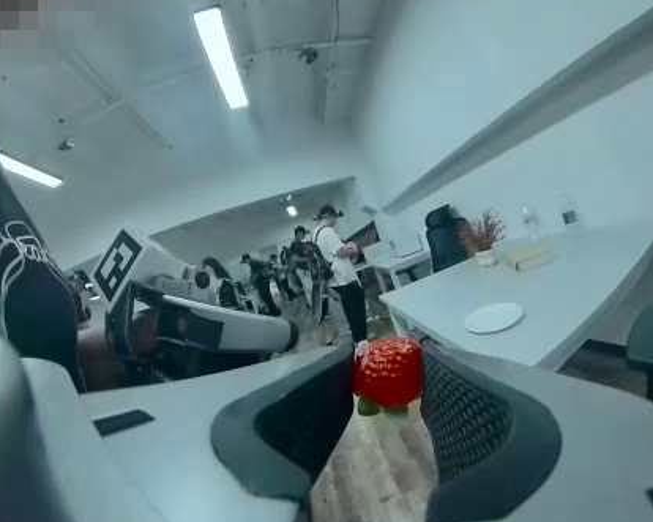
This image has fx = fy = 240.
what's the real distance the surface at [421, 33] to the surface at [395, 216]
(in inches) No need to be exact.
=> 93 inches
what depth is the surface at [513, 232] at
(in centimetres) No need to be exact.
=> 124 centimetres
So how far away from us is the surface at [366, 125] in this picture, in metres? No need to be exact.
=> 2.76 metres
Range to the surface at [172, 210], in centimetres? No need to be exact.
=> 332 centimetres
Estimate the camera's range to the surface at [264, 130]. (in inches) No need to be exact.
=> 131 inches
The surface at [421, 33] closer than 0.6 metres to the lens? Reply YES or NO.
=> NO
